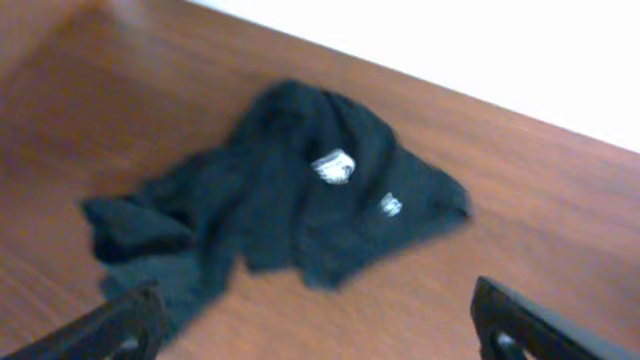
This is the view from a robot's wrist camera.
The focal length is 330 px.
1. I'm curious, is the small white label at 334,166 narrower than 2 cm? (yes/no)
No
2. Toward the black cloth at 310,198, how far does the white logo at 390,203 need to go in each camera direction: left/right, up/down, forward/back? In cm, please.
Left 7.8 cm; up 0.5 cm; forward 0.1 cm
3. where is the small white label at 334,166 relative to the black cloth at 310,198 in camera left/right, up/down, forward/back terms? In cm, please.
Right 2.4 cm; up 3.2 cm; forward 0.5 cm
